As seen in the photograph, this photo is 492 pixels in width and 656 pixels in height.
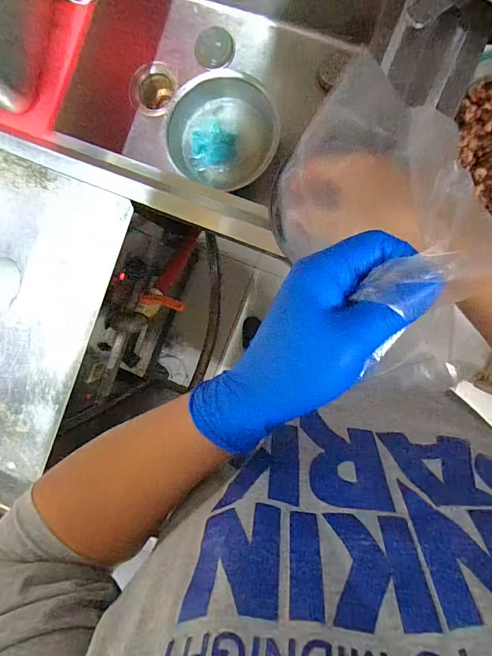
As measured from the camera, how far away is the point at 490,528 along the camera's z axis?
0.579 feet

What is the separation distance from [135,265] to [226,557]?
807mm

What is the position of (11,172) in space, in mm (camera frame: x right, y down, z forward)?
(-389, -257, 623)

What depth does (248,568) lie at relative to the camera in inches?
6.72

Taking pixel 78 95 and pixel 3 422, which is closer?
pixel 3 422

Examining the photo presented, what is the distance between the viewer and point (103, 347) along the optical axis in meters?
0.889

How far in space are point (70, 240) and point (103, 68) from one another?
63.0 centimetres

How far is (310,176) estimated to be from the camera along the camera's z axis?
12.70 inches

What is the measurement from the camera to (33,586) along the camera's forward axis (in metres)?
0.218

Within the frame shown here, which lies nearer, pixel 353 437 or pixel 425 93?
pixel 353 437

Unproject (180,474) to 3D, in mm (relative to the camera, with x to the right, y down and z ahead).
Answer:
(-44, 98, 253)

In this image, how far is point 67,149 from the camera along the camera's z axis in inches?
25.65

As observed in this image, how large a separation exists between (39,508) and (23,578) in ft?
0.132

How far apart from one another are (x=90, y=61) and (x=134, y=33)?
137mm

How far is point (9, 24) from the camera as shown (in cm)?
57.3

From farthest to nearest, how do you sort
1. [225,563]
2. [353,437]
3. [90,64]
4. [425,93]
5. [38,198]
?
[90,64] > [38,198] > [425,93] > [353,437] > [225,563]

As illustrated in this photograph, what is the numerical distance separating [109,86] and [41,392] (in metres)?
0.824

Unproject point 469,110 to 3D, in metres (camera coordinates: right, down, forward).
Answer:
(0.380, -0.370, 0.639)

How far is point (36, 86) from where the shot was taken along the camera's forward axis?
60.9cm

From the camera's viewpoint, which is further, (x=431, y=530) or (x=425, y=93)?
(x=425, y=93)

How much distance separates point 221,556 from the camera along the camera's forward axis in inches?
6.99

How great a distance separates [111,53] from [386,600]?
1.205 meters

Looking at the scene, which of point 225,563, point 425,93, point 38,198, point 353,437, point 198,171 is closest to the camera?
point 225,563
